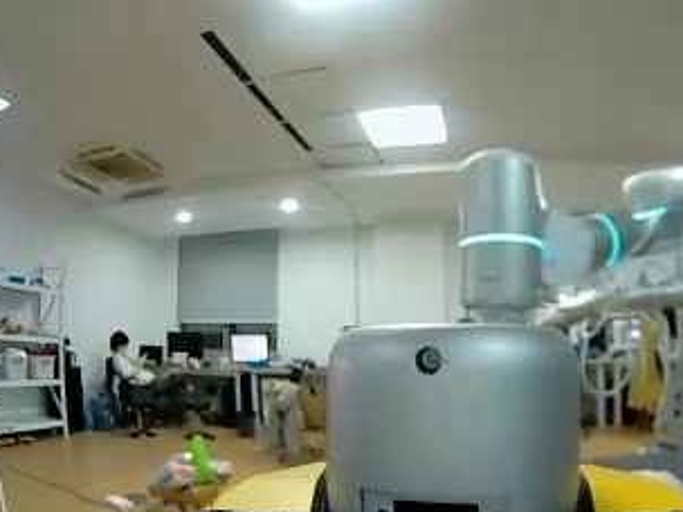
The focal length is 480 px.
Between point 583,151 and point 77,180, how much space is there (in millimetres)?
4841

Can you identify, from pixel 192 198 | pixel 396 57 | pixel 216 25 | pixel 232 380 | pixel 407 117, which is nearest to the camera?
pixel 216 25

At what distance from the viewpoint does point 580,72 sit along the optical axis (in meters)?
2.55

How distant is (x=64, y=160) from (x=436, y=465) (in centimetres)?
477.8

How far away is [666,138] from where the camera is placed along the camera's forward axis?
316.4 cm

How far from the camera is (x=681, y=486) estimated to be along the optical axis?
1.676 ft

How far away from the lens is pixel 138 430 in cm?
470.5

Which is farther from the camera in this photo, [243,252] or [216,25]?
[243,252]

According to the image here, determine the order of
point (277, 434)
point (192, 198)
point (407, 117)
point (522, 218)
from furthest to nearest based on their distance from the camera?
point (192, 198), point (277, 434), point (407, 117), point (522, 218)

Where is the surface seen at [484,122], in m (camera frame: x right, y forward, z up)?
(1.027, 3.328, 1.005)

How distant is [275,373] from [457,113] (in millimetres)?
3355

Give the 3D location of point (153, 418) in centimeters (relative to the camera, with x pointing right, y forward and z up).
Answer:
(-232.6, 515.2, -186.2)

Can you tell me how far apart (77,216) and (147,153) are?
167.3 cm

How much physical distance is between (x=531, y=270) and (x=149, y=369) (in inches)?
228.57

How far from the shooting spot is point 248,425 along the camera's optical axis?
5051 mm

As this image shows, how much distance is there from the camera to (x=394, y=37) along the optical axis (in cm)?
243.9

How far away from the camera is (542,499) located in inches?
2.65

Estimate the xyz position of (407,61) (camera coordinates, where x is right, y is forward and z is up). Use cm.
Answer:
(34.9, 265.8, 115.9)

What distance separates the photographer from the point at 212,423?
17.487ft

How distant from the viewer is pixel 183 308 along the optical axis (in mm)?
5916

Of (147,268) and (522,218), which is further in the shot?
(147,268)

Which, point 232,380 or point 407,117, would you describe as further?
point 232,380

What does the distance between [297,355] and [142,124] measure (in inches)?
119.69
